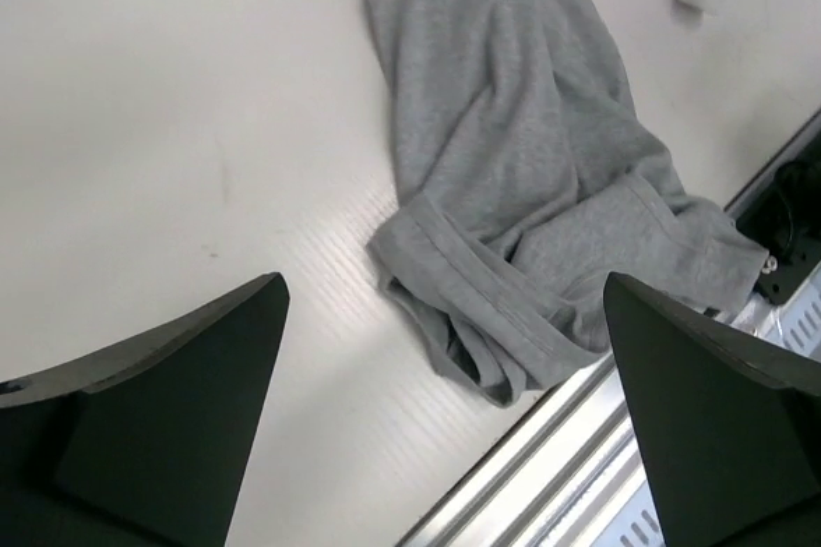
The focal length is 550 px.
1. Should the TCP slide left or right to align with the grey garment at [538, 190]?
right
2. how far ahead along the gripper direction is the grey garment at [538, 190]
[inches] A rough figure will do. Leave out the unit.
6
